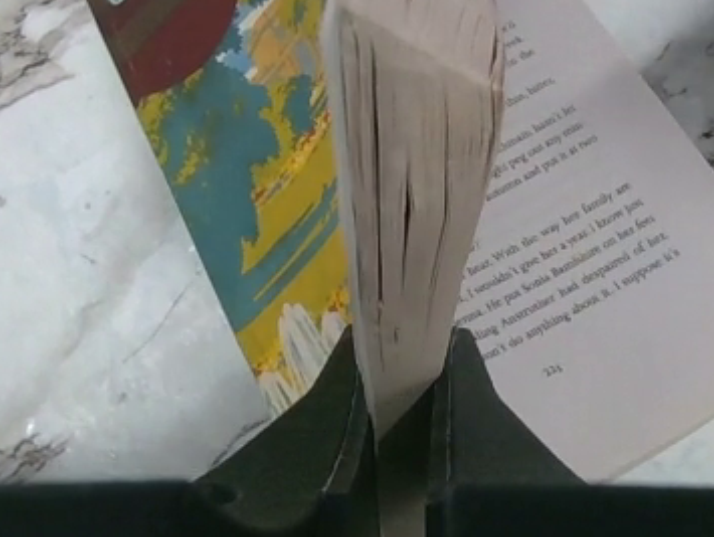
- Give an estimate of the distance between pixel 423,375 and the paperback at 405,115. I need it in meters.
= 0.039
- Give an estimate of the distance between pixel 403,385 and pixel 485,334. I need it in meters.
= 0.155
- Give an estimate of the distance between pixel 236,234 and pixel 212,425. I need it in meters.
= 0.068
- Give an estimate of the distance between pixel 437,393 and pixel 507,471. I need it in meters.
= 0.030
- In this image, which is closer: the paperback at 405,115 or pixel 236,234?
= paperback at 405,115
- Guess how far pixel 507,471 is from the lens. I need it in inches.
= 3.2
